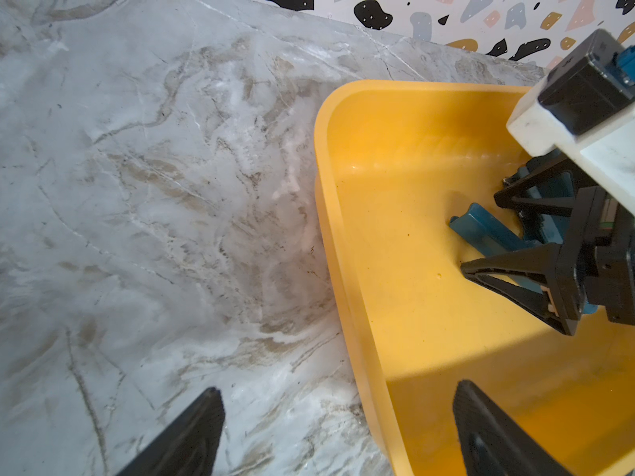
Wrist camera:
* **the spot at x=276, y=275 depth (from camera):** 196 millimeters
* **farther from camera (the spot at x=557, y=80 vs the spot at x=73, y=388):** The spot at x=73, y=388
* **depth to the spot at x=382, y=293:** 198 millimeters
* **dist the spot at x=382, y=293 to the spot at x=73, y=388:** 194 millimeters
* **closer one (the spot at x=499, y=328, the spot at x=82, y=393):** The spot at x=82, y=393
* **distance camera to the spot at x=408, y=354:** 187 millimeters
